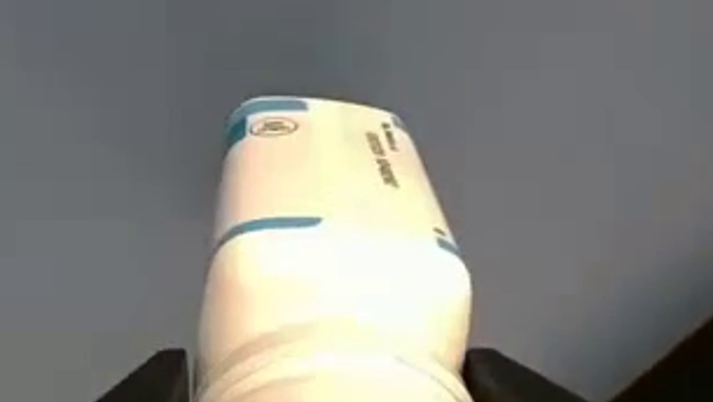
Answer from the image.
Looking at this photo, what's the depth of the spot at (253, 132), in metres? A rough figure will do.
About 0.13 m

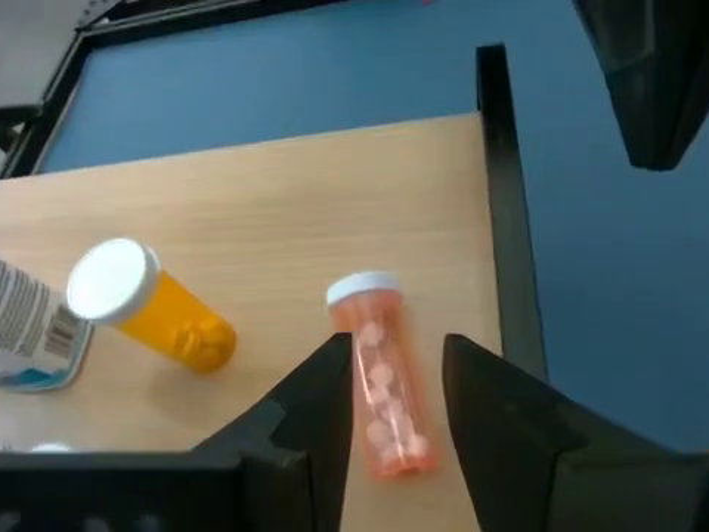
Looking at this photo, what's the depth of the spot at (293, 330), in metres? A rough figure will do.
About 0.17 m

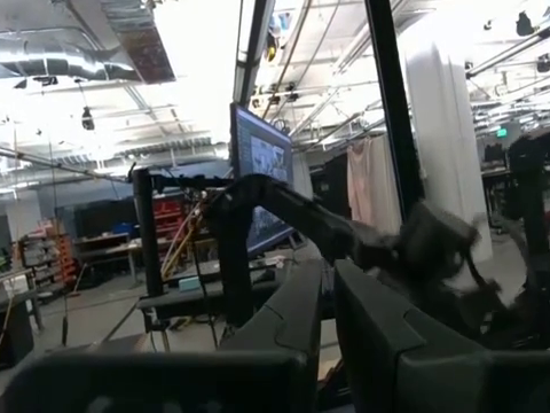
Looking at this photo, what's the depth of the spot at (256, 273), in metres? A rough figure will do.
About 1.16 m

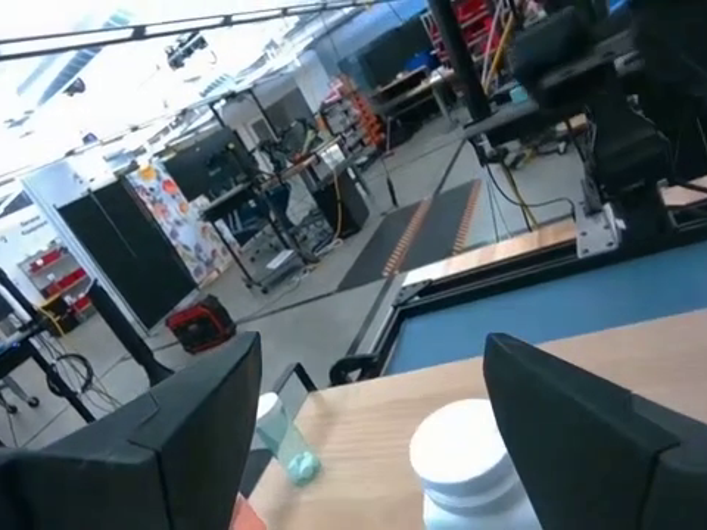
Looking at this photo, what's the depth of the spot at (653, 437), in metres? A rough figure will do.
About 0.06 m

